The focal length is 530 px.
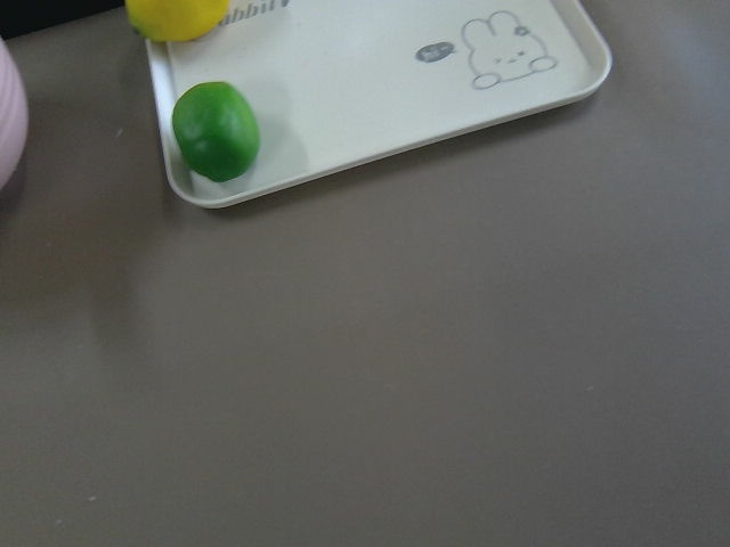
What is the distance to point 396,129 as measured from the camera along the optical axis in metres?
0.359

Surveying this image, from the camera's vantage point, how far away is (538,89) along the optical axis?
0.357m

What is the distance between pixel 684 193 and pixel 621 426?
0.486 ft

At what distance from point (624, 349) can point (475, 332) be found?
0.265 ft

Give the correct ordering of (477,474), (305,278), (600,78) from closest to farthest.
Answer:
(477,474), (305,278), (600,78)

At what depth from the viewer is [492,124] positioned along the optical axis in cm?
34.9

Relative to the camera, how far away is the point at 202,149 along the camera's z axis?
1.077ft

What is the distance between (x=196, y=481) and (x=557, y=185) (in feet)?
0.904

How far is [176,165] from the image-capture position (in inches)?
14.27

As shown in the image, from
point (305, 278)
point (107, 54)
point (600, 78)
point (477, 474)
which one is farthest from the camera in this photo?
point (107, 54)

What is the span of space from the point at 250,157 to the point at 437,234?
0.129 m

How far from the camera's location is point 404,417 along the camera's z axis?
11.50 inches

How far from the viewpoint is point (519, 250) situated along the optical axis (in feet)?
1.048

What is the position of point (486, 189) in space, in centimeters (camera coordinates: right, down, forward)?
(7.7, -5.5, 33.7)

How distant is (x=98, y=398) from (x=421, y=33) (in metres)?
0.328

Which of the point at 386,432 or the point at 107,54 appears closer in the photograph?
the point at 386,432

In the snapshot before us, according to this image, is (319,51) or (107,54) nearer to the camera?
(319,51)

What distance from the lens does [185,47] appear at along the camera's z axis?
1.348ft

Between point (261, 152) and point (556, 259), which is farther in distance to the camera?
point (261, 152)

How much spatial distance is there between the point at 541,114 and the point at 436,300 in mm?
148

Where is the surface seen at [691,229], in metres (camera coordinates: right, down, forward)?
(0.191, -0.028, 0.311)

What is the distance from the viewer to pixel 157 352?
32.4cm

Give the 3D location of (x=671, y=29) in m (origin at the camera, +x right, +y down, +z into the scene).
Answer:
(0.211, -0.171, 0.365)
